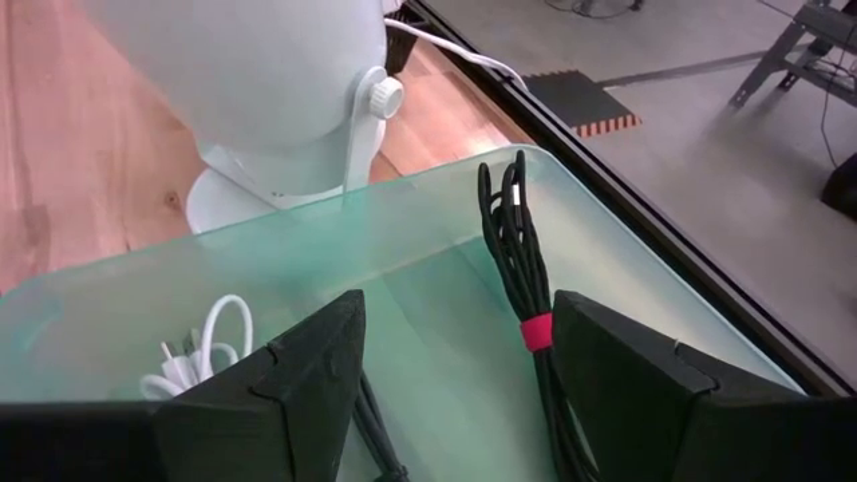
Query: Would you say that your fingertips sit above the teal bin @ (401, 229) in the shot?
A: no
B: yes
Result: A: no
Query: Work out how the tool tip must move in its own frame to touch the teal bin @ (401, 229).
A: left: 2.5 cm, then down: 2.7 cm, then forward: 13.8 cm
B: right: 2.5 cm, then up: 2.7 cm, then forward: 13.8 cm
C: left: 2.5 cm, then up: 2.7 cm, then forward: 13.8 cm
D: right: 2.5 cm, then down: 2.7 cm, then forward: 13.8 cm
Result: A: left: 2.5 cm, then down: 2.7 cm, then forward: 13.8 cm
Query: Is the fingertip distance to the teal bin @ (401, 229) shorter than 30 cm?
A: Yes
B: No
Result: A: Yes
